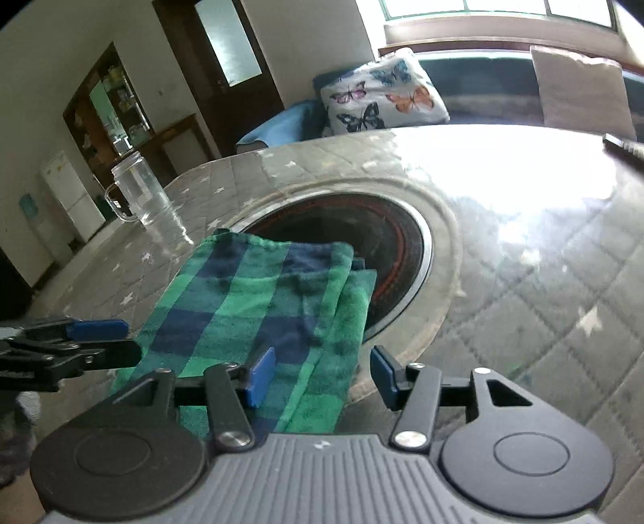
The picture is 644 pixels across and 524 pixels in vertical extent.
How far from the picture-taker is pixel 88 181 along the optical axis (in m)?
3.446

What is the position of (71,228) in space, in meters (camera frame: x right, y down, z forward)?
(-3.796, -0.766, 3.242)

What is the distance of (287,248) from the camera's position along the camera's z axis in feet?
0.851

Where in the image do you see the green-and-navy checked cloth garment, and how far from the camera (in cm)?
(257, 306), 22.2 cm

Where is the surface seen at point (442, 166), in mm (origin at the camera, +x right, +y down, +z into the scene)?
(150, -143, 337)

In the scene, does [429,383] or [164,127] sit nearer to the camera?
[429,383]

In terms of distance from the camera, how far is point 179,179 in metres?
0.720

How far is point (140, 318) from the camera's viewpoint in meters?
0.301

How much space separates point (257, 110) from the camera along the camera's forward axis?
2.287 metres

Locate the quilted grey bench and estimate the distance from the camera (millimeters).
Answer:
[564,290], 167 millimeters

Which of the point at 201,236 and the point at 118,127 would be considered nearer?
the point at 201,236

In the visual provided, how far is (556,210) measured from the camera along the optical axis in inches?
8.78

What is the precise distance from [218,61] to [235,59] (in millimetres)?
165

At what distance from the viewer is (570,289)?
6.50 inches

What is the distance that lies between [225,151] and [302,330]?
9.204ft

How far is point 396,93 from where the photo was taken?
4.237 feet

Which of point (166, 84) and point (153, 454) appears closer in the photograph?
point (153, 454)

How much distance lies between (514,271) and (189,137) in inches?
120.86

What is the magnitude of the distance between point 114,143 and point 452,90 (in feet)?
15.404
